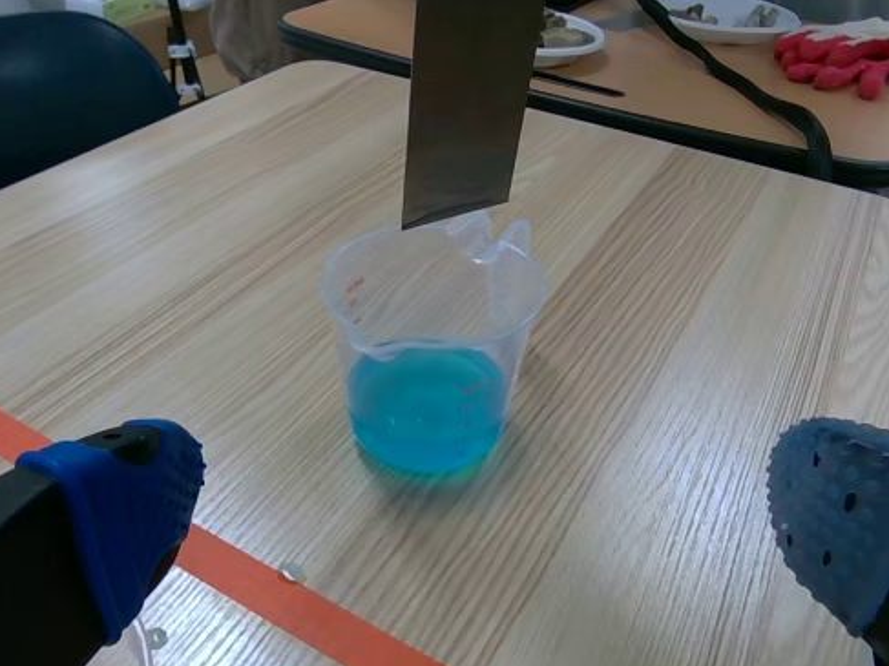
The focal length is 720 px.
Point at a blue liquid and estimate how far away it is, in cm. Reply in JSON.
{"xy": [429, 405], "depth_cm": 30.6}
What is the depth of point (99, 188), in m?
0.54
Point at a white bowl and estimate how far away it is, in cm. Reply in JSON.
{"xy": [729, 6], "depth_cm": 90.6}
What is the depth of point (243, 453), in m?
0.35
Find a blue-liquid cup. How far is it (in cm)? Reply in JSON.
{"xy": [433, 305], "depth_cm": 35.8}
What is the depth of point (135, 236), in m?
0.49
